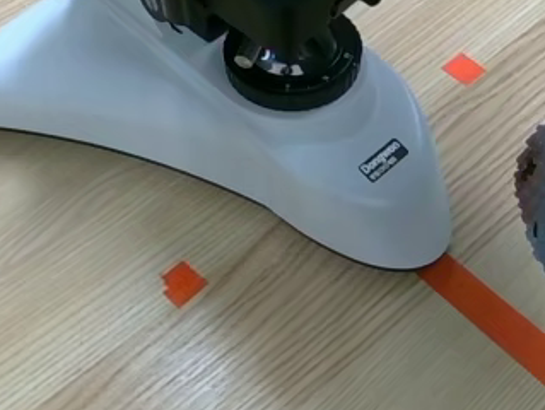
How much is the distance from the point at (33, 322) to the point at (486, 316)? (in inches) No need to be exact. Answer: Approx. 9 inches
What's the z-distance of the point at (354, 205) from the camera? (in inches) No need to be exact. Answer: Approx. 12 inches
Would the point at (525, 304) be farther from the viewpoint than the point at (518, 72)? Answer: Nope
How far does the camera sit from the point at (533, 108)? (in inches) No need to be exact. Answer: Approx. 16 inches
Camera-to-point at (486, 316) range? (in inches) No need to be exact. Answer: Approx. 13 inches
